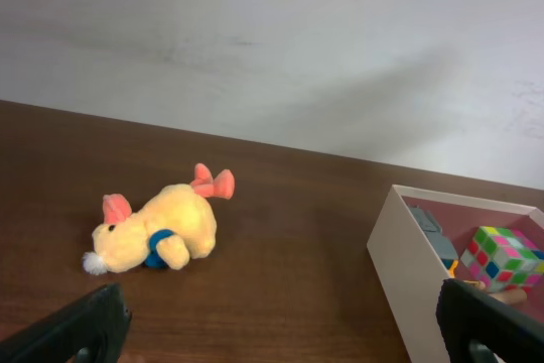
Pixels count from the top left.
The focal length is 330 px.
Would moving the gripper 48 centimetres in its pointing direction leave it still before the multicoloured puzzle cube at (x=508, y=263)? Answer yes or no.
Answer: no
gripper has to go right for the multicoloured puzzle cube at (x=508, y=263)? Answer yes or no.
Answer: yes
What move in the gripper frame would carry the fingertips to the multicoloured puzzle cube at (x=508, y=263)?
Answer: right 24.5 centimetres, down 16.6 centimetres, forward 21.2 centimetres
